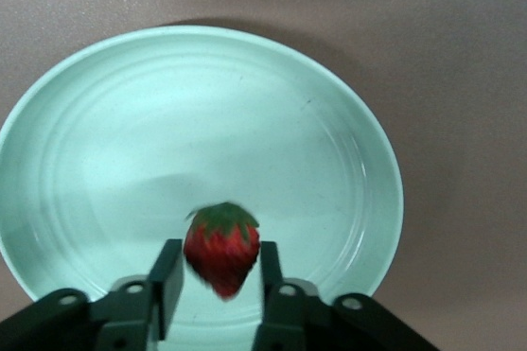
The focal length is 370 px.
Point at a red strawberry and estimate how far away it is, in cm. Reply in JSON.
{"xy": [222, 249], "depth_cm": 14.0}
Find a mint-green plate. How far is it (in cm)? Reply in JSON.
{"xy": [128, 143], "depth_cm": 18.5}
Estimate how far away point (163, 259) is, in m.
0.141
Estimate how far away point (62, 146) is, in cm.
18.3
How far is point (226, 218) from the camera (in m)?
0.149
